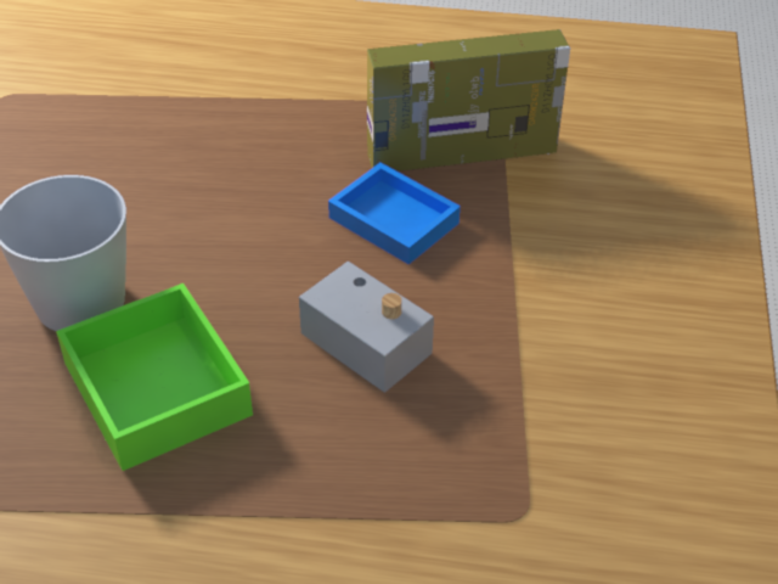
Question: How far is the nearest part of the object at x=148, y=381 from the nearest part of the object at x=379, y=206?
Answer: 133 mm

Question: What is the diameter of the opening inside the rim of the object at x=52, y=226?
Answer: 78 mm

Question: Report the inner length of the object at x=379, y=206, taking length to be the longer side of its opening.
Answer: 65 mm

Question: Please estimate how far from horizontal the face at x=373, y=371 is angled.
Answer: 90 degrees

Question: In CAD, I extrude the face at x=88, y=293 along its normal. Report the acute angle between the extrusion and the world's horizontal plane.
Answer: 9 degrees

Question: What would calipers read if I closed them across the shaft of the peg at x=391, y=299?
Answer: 13 mm

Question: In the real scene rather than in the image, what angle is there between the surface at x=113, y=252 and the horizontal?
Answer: 83 degrees

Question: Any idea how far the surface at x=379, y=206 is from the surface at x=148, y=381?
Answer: 221 mm

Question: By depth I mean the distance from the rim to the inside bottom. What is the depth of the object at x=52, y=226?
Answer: 72 mm

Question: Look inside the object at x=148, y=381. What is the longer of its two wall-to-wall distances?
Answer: 90 mm

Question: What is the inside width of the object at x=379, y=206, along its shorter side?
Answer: 48 mm

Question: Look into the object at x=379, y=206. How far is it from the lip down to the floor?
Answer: 12 mm

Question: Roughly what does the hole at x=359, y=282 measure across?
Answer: 9 mm

